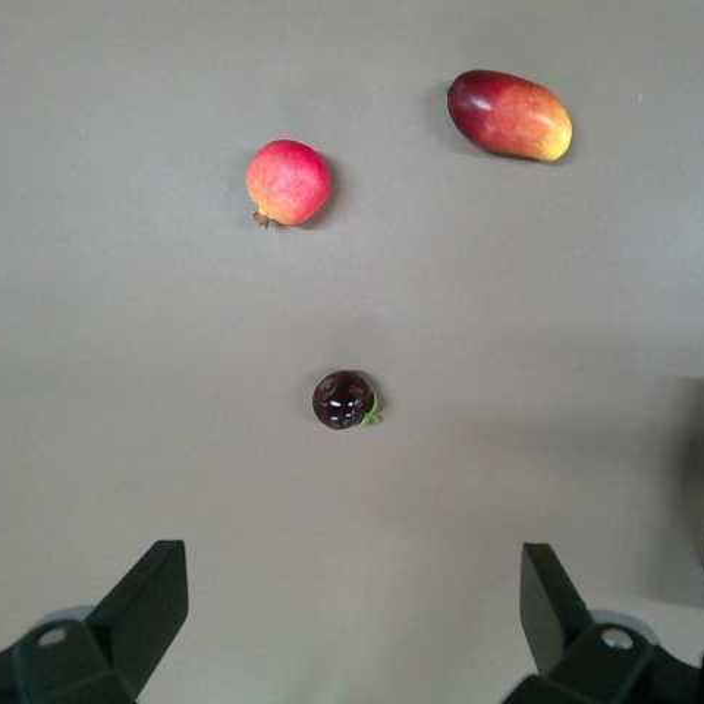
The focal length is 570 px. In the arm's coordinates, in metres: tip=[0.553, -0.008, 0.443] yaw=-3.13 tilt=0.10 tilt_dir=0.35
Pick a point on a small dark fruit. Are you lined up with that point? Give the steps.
Small dark fruit: pixel (343, 399)
Going straight down, the gripper lands at: (417, 365)
Gap right in the image ≈ -0.072 m
Gap up in the image ≈ -0.026 m
Image right, in the arm's axes = (cos(yaw), sin(yaw)) = (cos(-3.13), sin(-3.13)) = (-1.000, -0.012)
Image up, in the arm's axes = (-sin(yaw), cos(yaw)) = (0.012, -1.000)
Move = gap right × image right + gap up × image up = -0.072 × (-1.000, -0.012) + (-0.026) × (0.012, -1.000) = (0.072, 0.027) m
Goal = tip + move = (0.553, -0.008) + (0.072, 0.027) = (0.625, 0.019) m
Length of the move = √(0.072² + 0.027²) = 0.077 m
Lined up (within 0.02 m)? 0.077 ≥ 0.02, so no
